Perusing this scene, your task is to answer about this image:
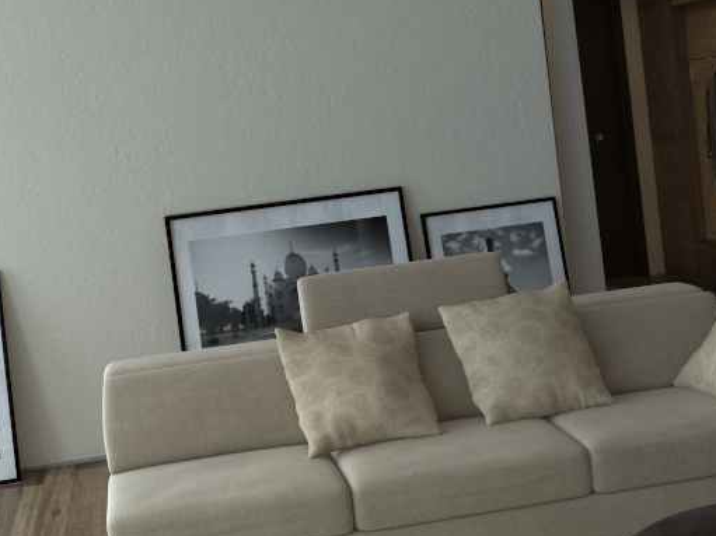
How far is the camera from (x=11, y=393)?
19.2 feet

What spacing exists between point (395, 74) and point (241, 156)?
867 mm

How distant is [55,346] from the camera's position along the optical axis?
5.97 metres

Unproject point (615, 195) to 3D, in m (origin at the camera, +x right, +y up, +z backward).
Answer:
(1.96, 0.56, -9.60)

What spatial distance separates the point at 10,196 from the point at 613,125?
5.20 m

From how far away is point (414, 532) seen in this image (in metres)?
4.07

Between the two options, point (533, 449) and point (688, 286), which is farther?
point (688, 286)

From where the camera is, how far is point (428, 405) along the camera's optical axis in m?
4.45

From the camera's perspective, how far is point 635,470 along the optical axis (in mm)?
4182

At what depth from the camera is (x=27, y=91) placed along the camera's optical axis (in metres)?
5.81

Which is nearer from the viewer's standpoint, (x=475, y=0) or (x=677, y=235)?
(x=475, y=0)

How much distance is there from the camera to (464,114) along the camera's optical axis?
6.22m

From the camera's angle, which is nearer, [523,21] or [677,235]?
[523,21]

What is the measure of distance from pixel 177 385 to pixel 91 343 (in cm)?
163

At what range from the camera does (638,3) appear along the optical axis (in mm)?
9349

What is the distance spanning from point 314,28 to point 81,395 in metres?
2.12

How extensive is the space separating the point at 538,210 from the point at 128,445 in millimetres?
2732

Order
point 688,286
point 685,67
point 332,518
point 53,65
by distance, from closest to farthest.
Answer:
point 332,518 < point 688,286 < point 53,65 < point 685,67

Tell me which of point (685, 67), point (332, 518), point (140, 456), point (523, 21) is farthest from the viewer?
point (685, 67)

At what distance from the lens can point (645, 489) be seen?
4.21 metres

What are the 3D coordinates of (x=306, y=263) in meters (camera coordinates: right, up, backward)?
(-0.25, 0.02, -6.08)

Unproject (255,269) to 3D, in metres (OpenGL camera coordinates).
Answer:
(-0.50, -0.01, -6.04)

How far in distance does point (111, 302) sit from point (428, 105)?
6.03 feet
